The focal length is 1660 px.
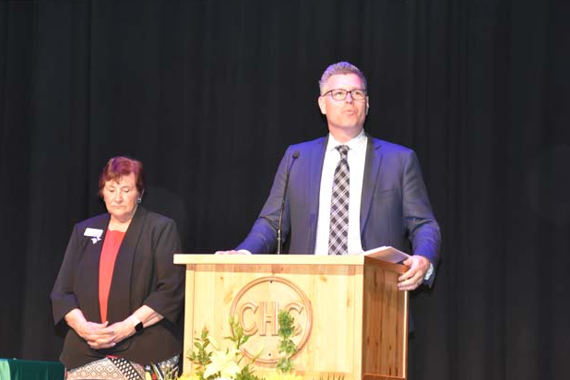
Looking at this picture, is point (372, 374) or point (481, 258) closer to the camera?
point (372, 374)

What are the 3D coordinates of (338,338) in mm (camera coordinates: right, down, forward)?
(164, 450, 5033)

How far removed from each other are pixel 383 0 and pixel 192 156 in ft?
4.69

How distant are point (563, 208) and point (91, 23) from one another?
3149 mm

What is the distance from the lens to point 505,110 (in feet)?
28.8

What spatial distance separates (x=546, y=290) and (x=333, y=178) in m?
2.29

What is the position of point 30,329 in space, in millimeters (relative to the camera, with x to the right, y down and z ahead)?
(-1498, 824, 9776)

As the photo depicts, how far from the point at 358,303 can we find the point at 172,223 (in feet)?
10.1

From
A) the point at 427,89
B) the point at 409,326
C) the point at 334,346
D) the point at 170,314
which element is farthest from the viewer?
the point at 427,89

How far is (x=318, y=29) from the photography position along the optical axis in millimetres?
9347

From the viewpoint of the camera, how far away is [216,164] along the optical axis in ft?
31.1

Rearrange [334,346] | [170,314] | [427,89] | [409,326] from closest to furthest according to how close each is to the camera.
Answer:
[334,346] < [409,326] < [170,314] < [427,89]

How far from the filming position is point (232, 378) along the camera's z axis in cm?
239

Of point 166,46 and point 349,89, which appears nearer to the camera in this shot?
point 349,89

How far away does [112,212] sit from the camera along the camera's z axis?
313 inches

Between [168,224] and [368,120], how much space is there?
1632 mm

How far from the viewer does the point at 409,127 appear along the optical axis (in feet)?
29.4

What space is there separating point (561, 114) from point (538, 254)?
738 mm

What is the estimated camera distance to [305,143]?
6.86 m

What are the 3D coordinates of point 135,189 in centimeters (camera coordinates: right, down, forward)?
(-72, 0, 794)

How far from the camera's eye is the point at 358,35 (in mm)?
9243

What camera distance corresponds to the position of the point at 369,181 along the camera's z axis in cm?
643

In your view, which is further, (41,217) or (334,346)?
(41,217)
